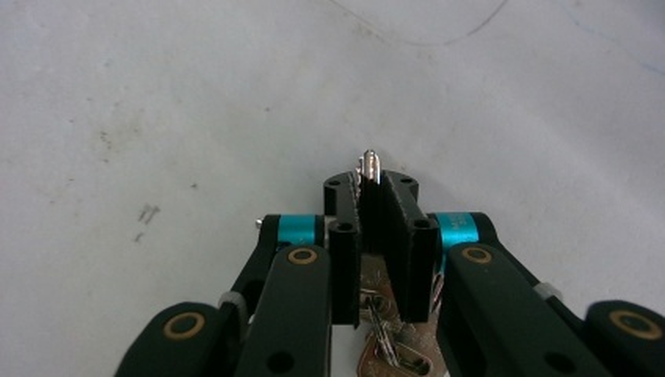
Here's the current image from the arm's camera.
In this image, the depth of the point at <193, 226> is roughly 5.0 in.
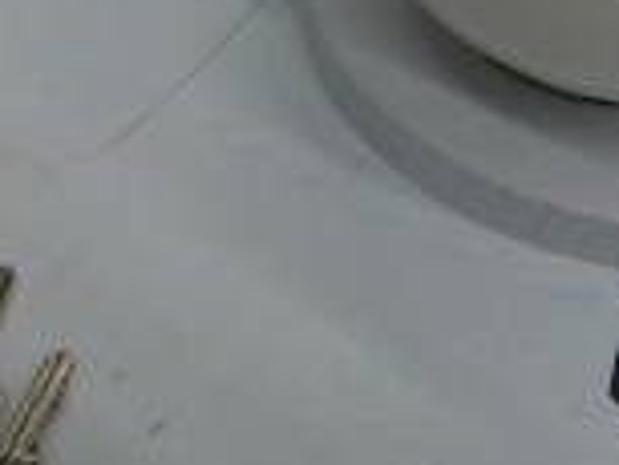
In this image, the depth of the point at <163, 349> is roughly 7.8 in.
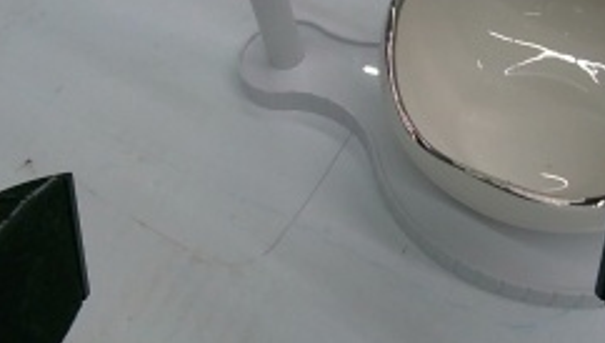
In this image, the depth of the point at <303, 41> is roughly 12.6 in.
